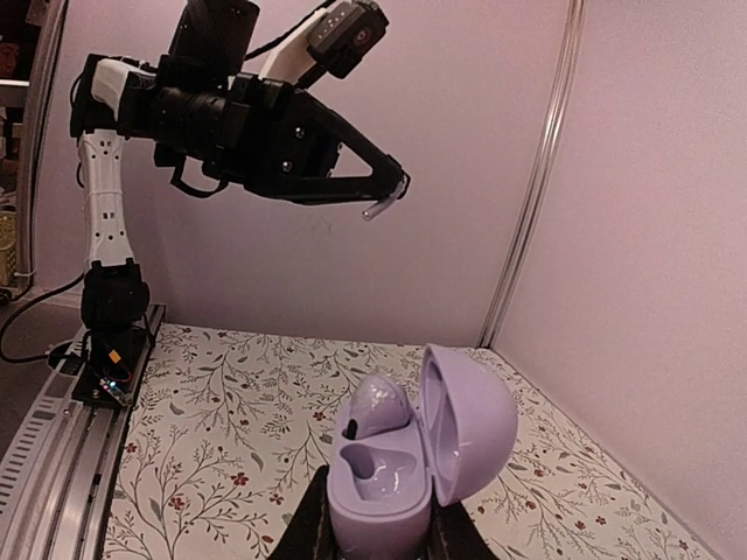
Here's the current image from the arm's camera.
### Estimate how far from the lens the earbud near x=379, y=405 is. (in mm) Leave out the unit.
86

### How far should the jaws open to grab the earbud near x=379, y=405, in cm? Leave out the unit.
1.3

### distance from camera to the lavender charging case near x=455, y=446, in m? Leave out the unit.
0.068

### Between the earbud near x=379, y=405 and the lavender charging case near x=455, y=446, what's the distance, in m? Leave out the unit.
0.023

